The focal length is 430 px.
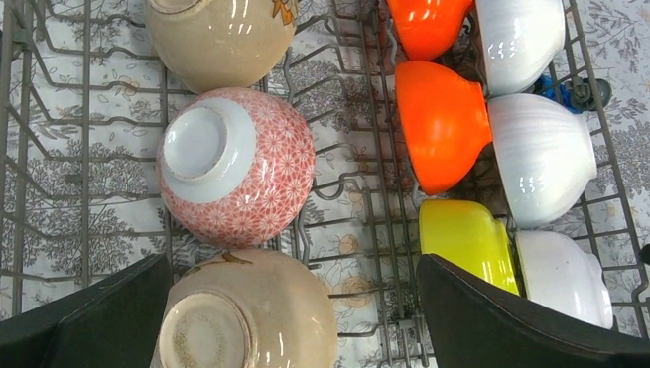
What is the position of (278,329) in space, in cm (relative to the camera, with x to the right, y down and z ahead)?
(-2.7, 8.3, 23.9)

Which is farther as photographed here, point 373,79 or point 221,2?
point 373,79

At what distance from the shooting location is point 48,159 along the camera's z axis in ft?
0.988

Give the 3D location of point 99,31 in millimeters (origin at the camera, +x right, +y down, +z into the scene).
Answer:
(-183, -124, 340)

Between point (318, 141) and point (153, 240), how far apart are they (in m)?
0.162

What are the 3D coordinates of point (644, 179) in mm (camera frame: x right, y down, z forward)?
(373, -5, 515)

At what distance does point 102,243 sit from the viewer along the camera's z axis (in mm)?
300

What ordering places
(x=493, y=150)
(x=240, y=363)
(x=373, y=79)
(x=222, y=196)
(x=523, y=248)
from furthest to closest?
(x=373, y=79), (x=493, y=150), (x=523, y=248), (x=222, y=196), (x=240, y=363)

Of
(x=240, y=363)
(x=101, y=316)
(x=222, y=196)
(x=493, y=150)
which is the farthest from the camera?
(x=493, y=150)

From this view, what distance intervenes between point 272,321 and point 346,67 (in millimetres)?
261

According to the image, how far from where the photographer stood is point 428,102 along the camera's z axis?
0.315 m

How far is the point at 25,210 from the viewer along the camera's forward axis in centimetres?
28.7

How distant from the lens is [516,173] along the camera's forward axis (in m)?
0.329

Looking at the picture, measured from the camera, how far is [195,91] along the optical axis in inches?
12.54

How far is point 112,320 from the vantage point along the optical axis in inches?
3.88

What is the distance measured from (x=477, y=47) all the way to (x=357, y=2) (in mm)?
135

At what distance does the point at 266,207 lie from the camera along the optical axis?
0.884 feet

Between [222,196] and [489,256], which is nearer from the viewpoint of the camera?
[222,196]

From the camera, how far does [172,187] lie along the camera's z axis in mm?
264

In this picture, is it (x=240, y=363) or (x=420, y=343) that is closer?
(x=240, y=363)

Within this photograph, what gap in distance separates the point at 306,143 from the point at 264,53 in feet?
0.239

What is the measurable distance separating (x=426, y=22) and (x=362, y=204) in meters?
0.158
